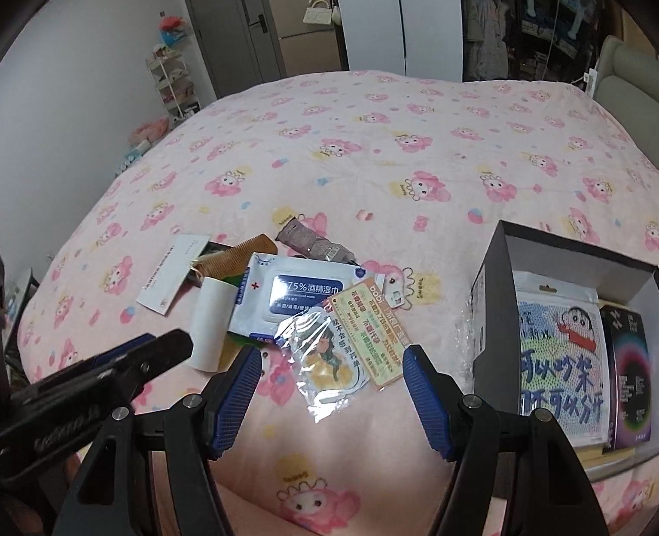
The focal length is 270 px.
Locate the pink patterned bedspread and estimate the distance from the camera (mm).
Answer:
(378,148), 485 mm

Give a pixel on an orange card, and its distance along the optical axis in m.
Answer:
(373, 338), 0.256 m

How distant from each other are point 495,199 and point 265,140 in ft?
1.675

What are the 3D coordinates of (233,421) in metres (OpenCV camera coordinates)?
(-0.034, 0.054, 0.078)

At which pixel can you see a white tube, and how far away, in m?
(212, 324), 0.260 m

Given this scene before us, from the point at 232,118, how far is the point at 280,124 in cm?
26.8

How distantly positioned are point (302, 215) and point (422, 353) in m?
0.329

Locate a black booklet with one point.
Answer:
[631, 380]

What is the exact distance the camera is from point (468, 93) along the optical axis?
0.716 m

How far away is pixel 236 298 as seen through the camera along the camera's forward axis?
282 millimetres

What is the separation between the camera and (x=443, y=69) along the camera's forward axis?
4.158 feet

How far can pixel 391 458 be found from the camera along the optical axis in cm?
19.1

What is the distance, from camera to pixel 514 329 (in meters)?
0.155

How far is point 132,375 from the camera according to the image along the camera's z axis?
83 mm

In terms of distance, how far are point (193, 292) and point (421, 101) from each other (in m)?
0.795

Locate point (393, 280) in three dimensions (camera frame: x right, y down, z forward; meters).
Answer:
(0.075, 0.014, 0.305)

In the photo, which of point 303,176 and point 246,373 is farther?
point 303,176

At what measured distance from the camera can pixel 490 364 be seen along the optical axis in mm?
183

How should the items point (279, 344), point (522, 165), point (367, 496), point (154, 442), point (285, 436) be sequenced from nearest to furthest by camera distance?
1. point (154, 442)
2. point (367, 496)
3. point (285, 436)
4. point (279, 344)
5. point (522, 165)

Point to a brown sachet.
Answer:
(310, 240)

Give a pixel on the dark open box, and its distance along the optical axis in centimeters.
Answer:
[489, 311], 21.4 centimeters

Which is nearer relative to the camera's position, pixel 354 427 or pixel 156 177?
pixel 354 427

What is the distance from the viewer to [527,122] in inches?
21.52
